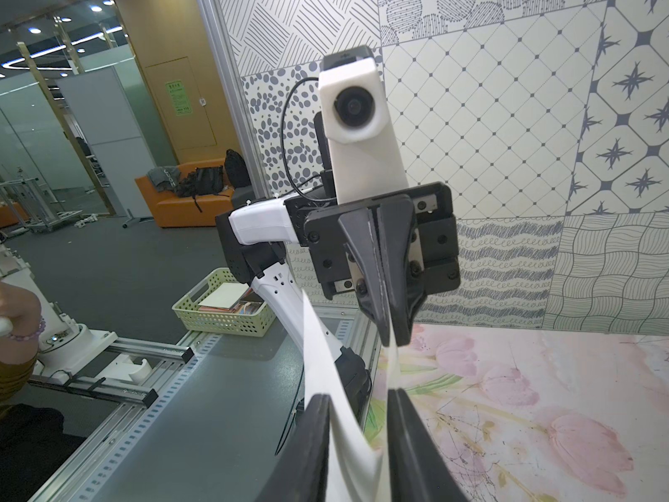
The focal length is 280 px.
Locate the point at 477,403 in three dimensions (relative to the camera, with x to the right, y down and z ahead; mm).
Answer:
(281, 277, 532)

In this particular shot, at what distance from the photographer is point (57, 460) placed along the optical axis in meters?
0.706

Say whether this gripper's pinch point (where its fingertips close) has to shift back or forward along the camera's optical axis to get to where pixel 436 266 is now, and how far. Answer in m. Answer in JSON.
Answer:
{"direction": "forward", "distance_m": 0.089}

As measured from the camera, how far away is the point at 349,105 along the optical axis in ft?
0.479

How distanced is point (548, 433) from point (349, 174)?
573mm

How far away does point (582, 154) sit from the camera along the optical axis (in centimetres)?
49.6

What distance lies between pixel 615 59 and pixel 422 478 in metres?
0.673

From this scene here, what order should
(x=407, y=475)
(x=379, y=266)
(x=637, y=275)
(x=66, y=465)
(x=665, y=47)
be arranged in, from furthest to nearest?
(x=66, y=465) > (x=637, y=275) > (x=665, y=47) > (x=379, y=266) > (x=407, y=475)

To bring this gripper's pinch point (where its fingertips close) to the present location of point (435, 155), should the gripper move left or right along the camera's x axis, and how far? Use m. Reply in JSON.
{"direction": "right", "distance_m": 0.210}

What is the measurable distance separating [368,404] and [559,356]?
0.421 meters

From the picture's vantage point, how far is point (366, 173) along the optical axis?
0.178 meters

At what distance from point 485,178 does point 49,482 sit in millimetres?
1036

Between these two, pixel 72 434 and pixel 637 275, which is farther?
pixel 72 434

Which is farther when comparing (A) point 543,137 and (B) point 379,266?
(A) point 543,137

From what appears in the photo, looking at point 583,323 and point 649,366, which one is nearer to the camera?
point 649,366

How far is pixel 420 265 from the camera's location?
0.577 feet

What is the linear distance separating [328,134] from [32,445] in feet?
3.334

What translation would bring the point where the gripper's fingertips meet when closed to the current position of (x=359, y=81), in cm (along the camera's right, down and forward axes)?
(0.5, -12.7, 4.1)

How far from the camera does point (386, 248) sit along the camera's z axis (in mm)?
144

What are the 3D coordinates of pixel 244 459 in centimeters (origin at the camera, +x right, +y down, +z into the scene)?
(-16.5, 36.4, 55.0)

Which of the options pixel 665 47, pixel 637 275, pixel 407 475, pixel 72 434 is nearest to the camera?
pixel 407 475

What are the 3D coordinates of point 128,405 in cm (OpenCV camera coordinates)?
(-48.4, 34.0, 71.2)

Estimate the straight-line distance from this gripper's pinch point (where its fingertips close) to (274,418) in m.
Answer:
0.594

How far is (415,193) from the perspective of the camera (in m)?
0.186

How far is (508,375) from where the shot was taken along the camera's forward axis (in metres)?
0.564

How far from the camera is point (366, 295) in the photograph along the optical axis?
17.6cm

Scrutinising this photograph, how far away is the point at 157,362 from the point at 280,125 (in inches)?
27.39
